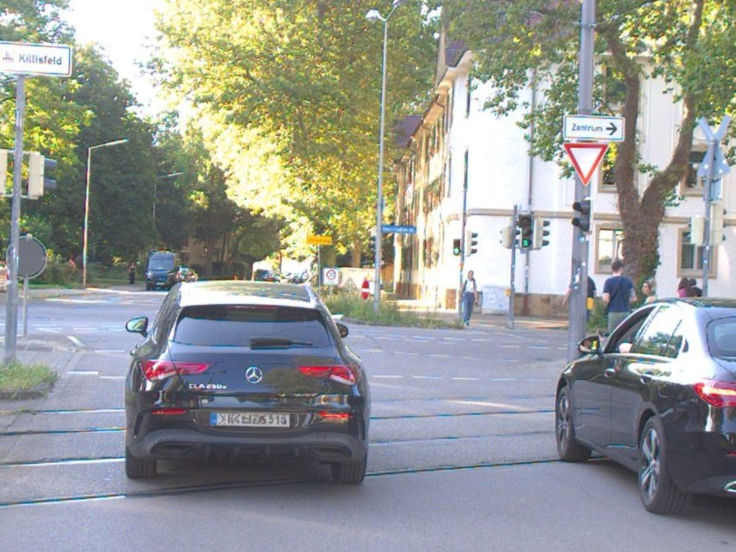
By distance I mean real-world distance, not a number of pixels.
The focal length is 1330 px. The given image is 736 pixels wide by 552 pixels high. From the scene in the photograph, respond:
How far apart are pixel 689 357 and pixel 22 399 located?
26.7 feet

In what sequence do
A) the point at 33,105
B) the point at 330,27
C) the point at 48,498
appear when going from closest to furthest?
the point at 48,498 < the point at 33,105 < the point at 330,27

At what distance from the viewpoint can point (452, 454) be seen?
11852 millimetres

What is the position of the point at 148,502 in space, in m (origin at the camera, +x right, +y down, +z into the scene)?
(-1.45, 1.43, 8.78)

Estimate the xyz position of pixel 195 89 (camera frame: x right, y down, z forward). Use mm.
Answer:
(-7803, -8040, 59695)

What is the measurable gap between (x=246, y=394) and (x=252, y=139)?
177 ft

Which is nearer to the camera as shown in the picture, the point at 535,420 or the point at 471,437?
the point at 471,437

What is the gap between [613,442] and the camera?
10.5 m

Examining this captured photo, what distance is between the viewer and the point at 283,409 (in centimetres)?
878

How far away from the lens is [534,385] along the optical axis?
780 inches

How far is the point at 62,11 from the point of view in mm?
59101

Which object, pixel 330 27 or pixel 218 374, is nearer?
pixel 218 374

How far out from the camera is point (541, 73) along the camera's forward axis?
42.3 metres

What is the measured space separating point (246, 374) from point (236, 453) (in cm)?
52

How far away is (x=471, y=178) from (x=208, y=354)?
4474cm

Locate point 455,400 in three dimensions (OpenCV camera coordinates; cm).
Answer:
(109, 149, 1680)

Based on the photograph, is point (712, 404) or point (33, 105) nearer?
point (712, 404)

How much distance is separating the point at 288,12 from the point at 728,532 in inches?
1893

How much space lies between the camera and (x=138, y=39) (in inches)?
2309

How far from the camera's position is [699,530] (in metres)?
8.39

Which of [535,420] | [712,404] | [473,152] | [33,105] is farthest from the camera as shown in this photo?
[33,105]

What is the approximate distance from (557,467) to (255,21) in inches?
1788

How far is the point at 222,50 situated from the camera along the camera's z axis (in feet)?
179
